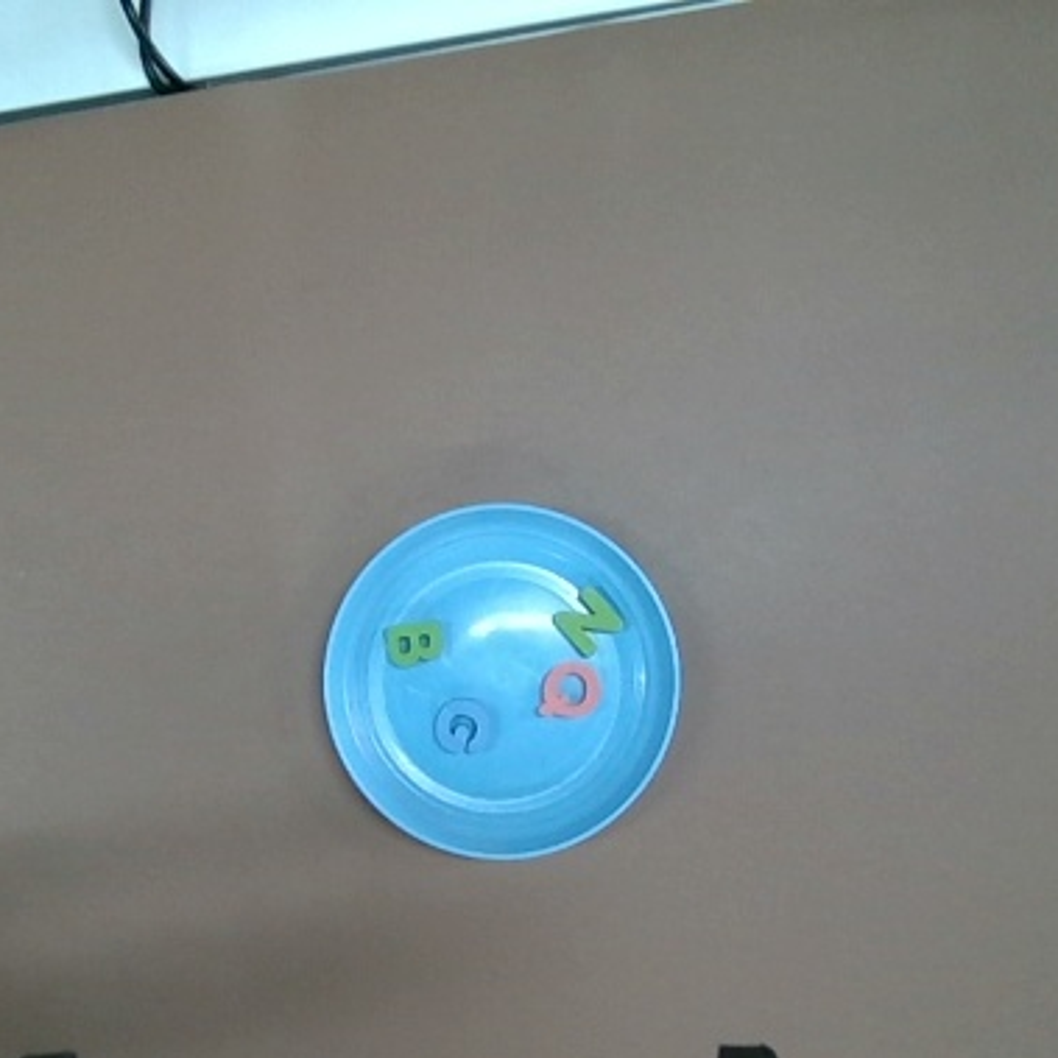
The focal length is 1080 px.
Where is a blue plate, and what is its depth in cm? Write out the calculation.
Position in the image: (503, 657)
Edges: (325, 682), (679, 682)
Size in pixels = 679 - 325 = 354 px
Real size ≈ 19.7 cm
Depth = focal length * real size / size in pixels = 1080 * 19.7 / 354 = 60.1 cm
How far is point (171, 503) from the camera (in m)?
0.629
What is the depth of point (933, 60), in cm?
61.4
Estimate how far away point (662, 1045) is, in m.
0.625
